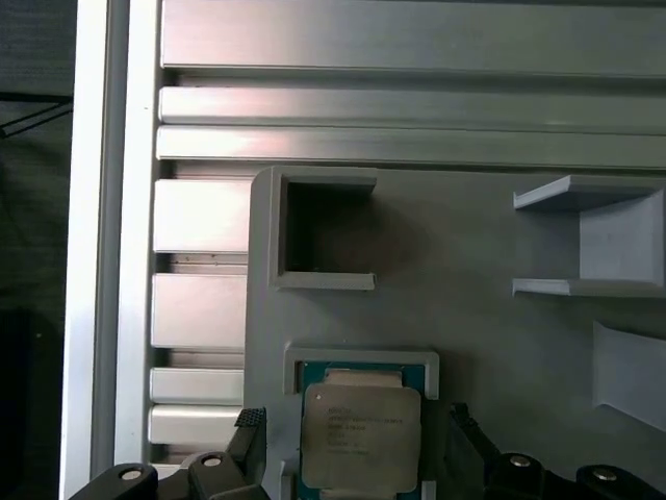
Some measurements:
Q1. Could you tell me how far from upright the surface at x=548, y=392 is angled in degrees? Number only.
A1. 89

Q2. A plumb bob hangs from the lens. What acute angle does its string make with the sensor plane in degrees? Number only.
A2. 88

